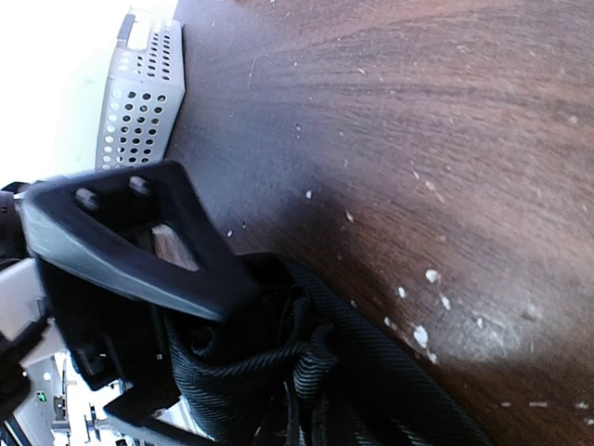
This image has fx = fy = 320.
the spot at pixel [432, 284] z-depth	6.9 centimetres
the spot at pixel [364, 35] z-depth	8.9 centimetres
the spot at pixel [333, 87] z-depth	10.1 centimetres
